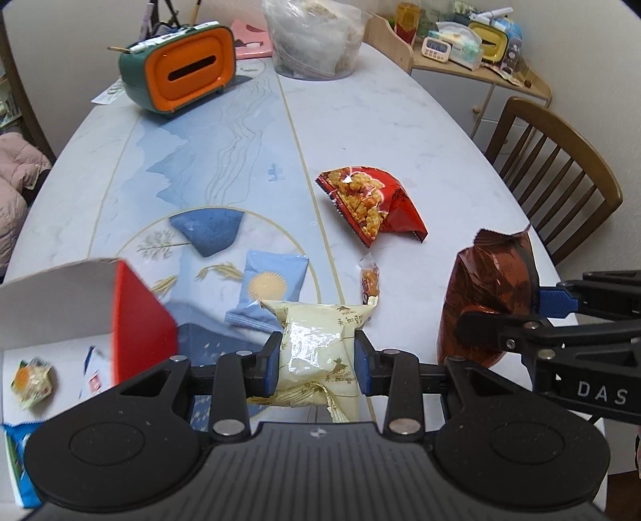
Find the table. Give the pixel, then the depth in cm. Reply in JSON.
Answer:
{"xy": [421, 132], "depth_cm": 45.2}

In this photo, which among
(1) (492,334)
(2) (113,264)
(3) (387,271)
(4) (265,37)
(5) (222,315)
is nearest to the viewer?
(1) (492,334)

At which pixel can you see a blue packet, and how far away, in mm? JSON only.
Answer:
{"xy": [269, 289], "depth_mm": 267}

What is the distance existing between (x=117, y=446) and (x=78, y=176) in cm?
52.0

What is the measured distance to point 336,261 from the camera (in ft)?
1.006

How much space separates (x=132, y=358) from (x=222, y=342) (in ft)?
0.346

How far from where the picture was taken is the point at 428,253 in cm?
31.8

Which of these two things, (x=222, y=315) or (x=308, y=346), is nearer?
(x=308, y=346)

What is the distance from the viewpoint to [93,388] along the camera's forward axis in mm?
197

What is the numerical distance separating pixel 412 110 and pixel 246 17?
64.5cm

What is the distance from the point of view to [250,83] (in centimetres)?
52.5

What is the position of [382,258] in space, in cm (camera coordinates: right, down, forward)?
(6.9, -0.9, 31.1)

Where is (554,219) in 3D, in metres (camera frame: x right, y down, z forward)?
(0.757, -0.152, 0.725)

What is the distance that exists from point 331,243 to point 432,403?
0.625 feet

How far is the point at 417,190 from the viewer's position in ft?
1.218

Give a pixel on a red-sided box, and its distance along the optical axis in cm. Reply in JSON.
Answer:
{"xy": [140, 321], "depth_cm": 17.9}

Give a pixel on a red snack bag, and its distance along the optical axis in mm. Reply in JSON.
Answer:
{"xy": [373, 200], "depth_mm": 273}

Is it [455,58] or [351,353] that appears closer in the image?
[351,353]

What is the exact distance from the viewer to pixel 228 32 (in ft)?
1.306

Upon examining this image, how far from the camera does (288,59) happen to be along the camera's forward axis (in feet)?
1.672

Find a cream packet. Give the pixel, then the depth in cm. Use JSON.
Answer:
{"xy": [317, 345], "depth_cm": 13.7}

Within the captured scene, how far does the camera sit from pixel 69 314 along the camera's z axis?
201 mm
